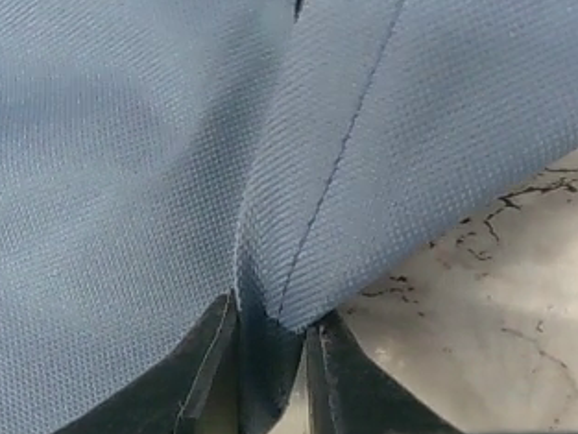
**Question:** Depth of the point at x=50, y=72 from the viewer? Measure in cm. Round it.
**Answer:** Roughly 16 centimetres

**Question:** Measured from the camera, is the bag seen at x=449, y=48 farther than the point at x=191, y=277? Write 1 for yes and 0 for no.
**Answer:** 0

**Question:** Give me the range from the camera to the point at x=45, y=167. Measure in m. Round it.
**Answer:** Roughly 0.16 metres

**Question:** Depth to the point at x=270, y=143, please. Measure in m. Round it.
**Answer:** Roughly 0.12 metres

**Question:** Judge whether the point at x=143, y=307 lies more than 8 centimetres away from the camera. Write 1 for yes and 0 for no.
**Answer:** 1

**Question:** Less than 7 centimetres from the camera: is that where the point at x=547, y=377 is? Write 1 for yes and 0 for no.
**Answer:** 0

